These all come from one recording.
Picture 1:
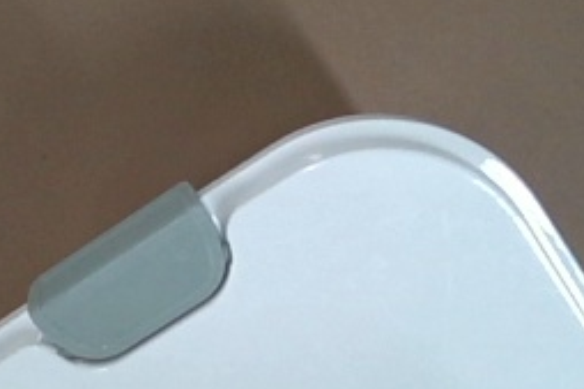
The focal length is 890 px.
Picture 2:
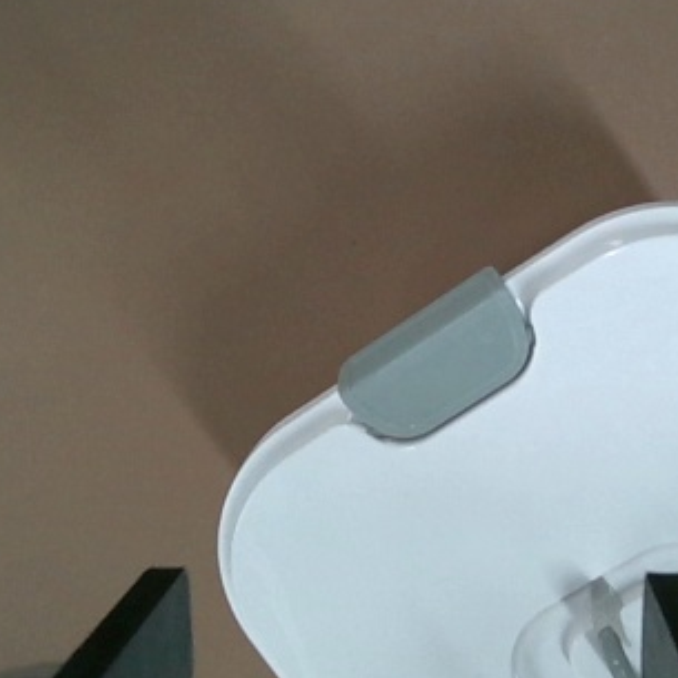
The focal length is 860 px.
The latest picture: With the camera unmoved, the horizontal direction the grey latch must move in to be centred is left.
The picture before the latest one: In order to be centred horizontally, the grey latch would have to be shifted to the right.
